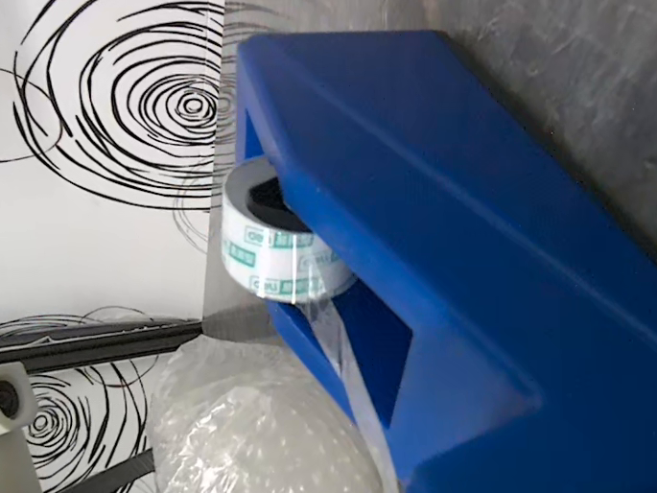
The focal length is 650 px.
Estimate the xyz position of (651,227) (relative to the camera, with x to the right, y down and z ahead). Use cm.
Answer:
(6.7, -0.3, 13.0)

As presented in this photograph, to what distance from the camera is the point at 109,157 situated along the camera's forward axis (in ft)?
2.385

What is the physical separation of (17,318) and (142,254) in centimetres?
22.0

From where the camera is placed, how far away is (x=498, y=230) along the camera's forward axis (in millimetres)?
129

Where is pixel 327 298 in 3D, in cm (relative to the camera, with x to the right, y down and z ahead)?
(0.0, 1.2, 15.6)

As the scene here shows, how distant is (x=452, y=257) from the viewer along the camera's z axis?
0.405 feet

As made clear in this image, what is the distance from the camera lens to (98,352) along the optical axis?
0.982 meters

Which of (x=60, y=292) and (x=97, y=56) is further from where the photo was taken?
(x=60, y=292)

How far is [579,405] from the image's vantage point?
9.9cm

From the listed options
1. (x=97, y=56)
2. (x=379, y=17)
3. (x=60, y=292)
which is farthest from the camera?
(x=60, y=292)

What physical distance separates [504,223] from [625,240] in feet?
0.083

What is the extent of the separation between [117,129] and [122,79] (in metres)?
0.066

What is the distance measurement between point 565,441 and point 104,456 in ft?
3.062

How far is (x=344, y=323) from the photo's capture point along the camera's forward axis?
15.7 cm

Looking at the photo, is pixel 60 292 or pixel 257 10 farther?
pixel 60 292

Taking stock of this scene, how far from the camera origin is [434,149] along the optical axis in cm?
15.1

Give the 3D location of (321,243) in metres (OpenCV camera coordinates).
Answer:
(-0.001, 0.000, 0.147)

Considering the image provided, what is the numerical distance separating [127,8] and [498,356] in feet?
1.853

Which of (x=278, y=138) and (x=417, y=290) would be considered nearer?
(x=417, y=290)

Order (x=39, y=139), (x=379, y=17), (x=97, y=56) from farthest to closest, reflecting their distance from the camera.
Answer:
(x=39, y=139), (x=97, y=56), (x=379, y=17)

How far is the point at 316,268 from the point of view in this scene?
5.91 inches

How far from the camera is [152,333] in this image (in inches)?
39.69
